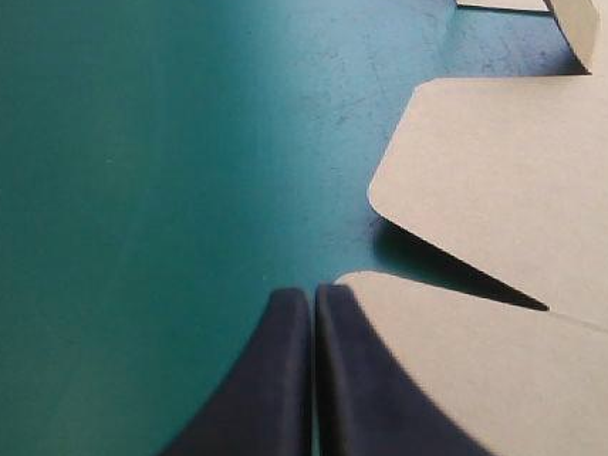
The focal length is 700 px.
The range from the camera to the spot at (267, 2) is 543 millimetres.
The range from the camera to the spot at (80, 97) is 469 millimetres.
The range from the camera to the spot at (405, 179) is 387 millimetres.
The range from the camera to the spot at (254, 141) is 422 millimetres.
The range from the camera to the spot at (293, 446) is 76 millimetres.
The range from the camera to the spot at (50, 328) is 337 millimetres.
